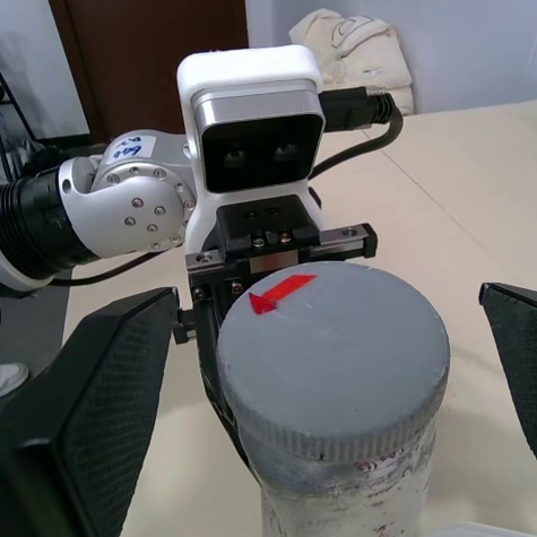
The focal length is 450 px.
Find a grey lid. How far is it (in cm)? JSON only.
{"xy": [335, 375], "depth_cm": 8.6}
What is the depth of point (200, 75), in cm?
13.8
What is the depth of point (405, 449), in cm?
8.7
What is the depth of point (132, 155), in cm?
23.9
